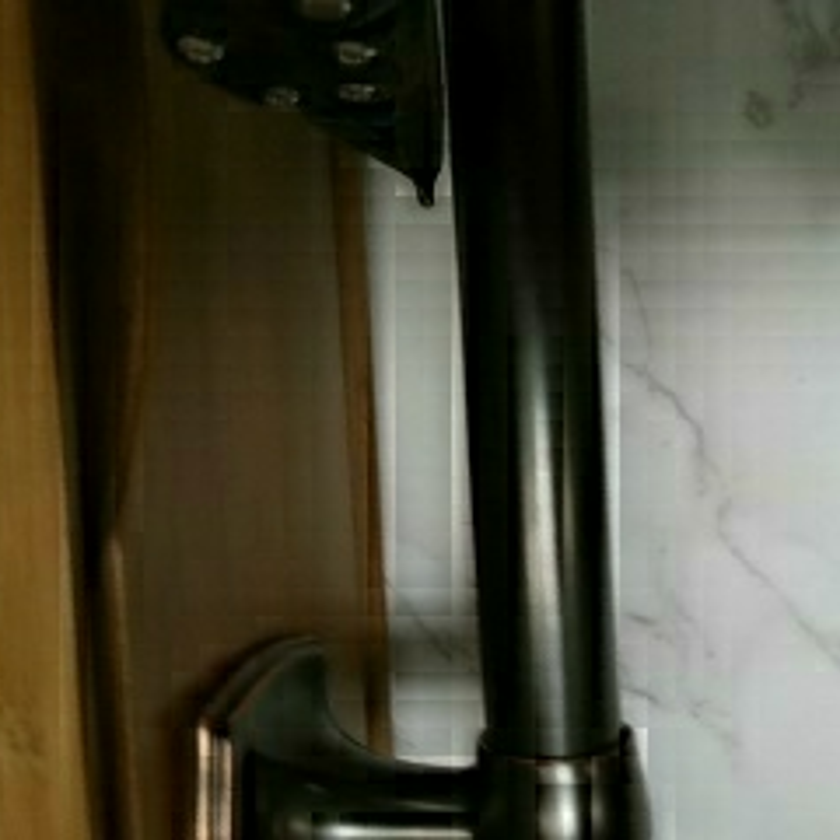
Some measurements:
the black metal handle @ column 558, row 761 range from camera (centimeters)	15.9
